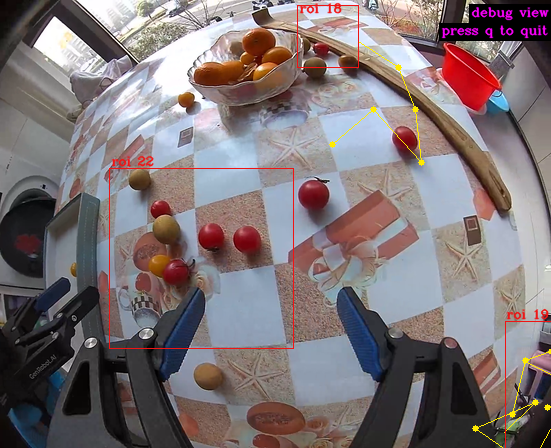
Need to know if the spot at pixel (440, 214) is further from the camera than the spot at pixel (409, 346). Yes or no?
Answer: yes
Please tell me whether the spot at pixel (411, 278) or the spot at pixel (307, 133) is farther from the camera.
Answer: the spot at pixel (307, 133)
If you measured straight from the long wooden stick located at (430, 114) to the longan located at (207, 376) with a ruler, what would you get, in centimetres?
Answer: 31.8 cm
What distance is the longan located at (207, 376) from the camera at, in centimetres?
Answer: 13.9 cm
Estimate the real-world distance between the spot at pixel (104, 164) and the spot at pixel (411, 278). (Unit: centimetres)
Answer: 42.9 cm
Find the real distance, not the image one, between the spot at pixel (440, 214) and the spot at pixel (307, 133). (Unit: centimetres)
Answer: 13.8 cm
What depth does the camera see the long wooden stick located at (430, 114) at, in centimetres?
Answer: 14.0 cm
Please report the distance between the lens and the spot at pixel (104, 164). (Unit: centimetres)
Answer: 25.6 cm
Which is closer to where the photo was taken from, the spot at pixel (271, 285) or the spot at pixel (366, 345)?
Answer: the spot at pixel (366, 345)
